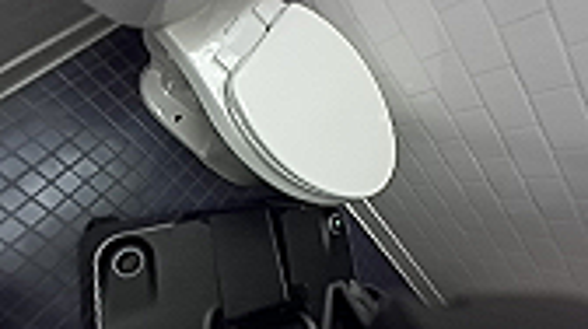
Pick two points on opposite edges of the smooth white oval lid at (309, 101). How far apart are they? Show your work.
Actual size ≈ 41.5 cm
Opposite edges: (257, 49), (386, 178)
Size in pixels = sqrt((386 - 257)^2 + (178 - 49)^2) = 182 px
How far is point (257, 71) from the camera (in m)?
0.59
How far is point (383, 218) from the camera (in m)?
1.28
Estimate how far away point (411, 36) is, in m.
0.67
